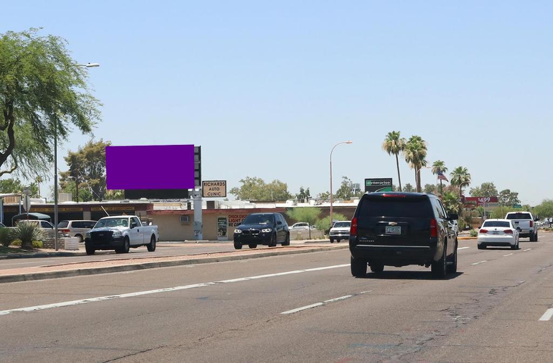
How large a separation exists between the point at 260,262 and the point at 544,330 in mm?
17242

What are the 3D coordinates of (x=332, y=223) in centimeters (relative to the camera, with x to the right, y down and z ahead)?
(515, 383, 7356)

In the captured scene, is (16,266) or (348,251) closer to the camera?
(16,266)

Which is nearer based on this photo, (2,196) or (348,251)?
(348,251)

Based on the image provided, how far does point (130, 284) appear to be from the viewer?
18.4 meters

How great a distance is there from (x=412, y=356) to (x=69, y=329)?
16.0 ft

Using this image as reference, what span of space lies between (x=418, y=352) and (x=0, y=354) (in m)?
4.78

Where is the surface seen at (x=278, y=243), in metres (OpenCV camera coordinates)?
(0.14, 3.55, 45.56)

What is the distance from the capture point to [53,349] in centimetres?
944

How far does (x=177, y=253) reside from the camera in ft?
123

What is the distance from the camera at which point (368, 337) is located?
10367 millimetres

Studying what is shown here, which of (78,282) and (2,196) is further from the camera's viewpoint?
(2,196)

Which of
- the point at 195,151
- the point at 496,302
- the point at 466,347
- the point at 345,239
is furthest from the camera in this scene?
the point at 195,151

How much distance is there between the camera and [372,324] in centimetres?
1159

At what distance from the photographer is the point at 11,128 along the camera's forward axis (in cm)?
3950

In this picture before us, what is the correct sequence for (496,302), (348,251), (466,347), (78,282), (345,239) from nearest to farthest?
1. (466,347)
2. (496,302)
3. (78,282)
4. (348,251)
5. (345,239)

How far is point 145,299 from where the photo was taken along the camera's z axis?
49.1ft

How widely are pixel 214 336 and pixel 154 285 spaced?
7.99 meters

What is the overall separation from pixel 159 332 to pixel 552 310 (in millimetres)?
6845

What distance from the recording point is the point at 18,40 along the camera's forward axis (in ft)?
130

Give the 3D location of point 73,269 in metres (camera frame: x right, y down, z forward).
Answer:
(-5.33, 2.31, 20.91)

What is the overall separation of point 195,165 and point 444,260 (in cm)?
5279

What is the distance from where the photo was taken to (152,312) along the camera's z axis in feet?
42.8
